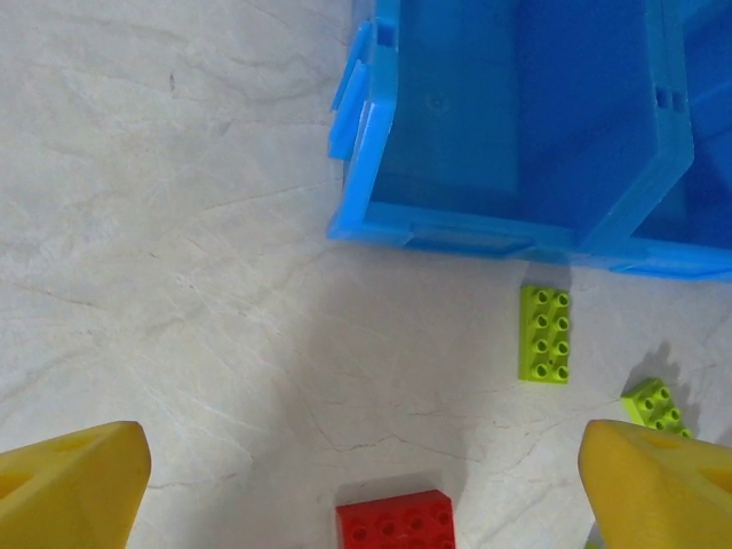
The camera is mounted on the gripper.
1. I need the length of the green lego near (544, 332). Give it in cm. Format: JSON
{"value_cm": 6.2}
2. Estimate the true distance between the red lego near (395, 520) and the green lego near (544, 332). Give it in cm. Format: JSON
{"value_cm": 15.1}
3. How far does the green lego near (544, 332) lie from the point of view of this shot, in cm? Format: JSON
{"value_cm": 29.6}
